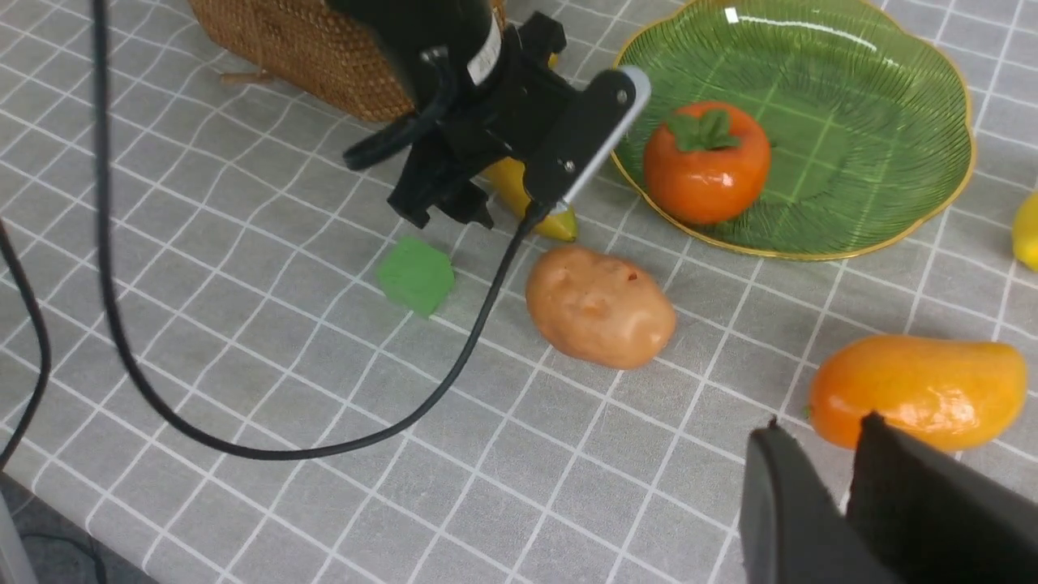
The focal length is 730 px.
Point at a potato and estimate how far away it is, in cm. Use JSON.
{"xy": [600, 309], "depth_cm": 42.6}
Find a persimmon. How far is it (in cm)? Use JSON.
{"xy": [708, 148], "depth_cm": 46.9}
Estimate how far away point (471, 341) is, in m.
0.478
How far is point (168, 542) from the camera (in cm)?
43.7
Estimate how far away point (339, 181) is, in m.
0.558
